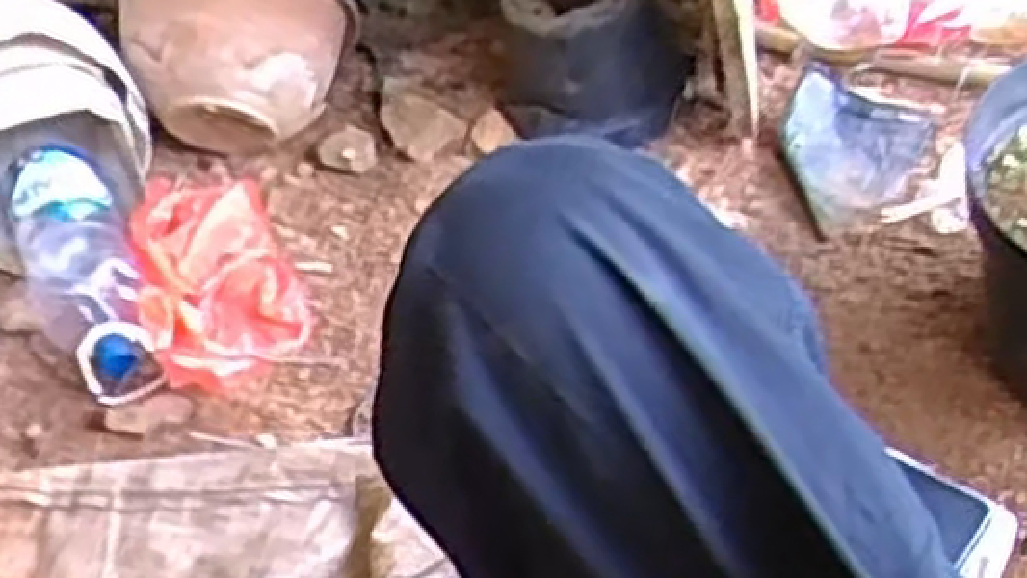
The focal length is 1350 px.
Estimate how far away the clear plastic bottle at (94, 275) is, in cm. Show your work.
Edge pixels: (51, 146), (109, 407)
Real size: about 22.2 cm
Apparent size = sqrt((109 - 51)^2 + (407 - 146)^2) = 267 px
Distance from the camera = focal length * real size / apparent size = 1350 * 22.2 / 267 = 112.2 cm
